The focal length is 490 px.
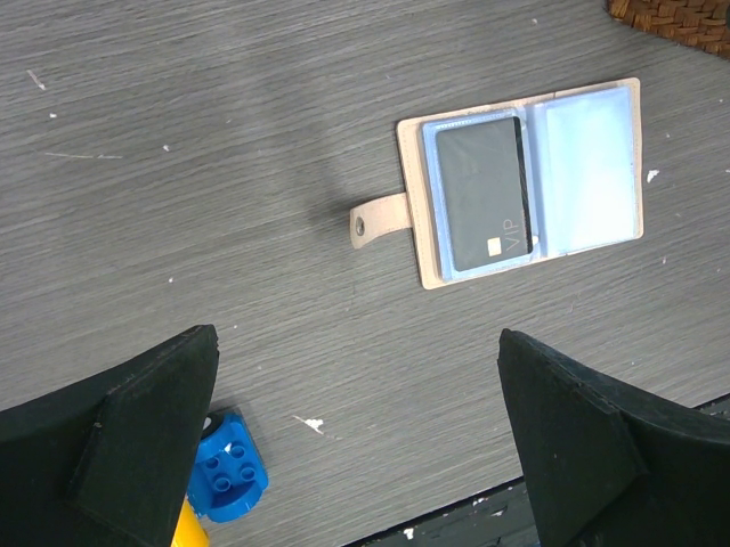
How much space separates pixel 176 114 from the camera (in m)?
0.262

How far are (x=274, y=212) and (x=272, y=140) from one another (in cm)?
4.0

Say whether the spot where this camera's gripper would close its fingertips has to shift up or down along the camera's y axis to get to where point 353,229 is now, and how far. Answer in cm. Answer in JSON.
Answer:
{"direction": "up", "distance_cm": 4.2}

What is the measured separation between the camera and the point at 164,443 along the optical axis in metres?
0.110

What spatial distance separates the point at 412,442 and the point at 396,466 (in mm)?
21

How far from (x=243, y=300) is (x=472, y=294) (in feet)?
0.478

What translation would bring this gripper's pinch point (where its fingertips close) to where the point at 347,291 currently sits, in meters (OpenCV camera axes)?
(-0.008, -0.008, 0.155)

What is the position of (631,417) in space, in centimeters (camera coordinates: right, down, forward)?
(4.3, 2.3, 7.9)

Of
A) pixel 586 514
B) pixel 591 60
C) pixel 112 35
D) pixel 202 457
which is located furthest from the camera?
pixel 591 60

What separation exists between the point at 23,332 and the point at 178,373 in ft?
0.685

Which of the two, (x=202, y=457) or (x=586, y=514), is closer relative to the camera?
(x=586, y=514)

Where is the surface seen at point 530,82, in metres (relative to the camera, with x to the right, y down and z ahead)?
(0.101, -0.116, 0.299)

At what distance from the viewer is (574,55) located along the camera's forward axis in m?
0.301

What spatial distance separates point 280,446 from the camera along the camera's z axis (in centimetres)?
31.8

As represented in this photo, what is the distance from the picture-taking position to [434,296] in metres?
0.317

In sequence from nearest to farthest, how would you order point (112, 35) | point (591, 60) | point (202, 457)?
point (112, 35), point (202, 457), point (591, 60)

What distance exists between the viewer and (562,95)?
0.300 m

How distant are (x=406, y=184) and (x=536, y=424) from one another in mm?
200

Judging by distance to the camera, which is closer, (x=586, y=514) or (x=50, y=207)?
(x=586, y=514)

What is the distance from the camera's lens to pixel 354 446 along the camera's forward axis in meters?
0.329

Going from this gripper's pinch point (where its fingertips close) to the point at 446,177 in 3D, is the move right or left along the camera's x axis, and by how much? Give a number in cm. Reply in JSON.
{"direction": "right", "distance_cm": 5.1}

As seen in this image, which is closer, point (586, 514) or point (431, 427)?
point (586, 514)

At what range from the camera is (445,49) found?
0.284m

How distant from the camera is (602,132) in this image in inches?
11.82

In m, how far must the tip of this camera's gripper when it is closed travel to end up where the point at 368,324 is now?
0.163

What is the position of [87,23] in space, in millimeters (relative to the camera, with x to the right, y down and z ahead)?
(-139, -125, 244)

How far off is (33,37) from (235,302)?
167 mm
